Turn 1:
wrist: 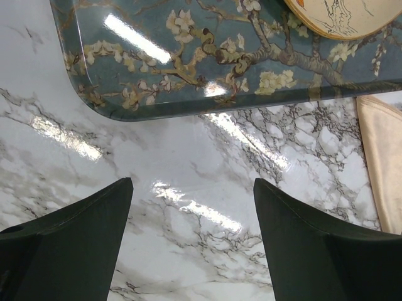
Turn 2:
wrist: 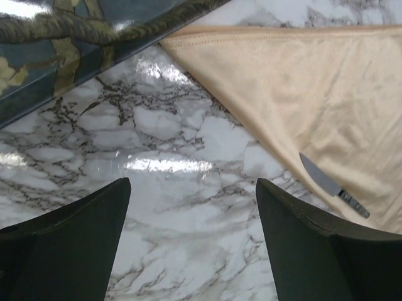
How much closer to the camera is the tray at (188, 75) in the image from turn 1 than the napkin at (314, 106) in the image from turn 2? 48 millimeters
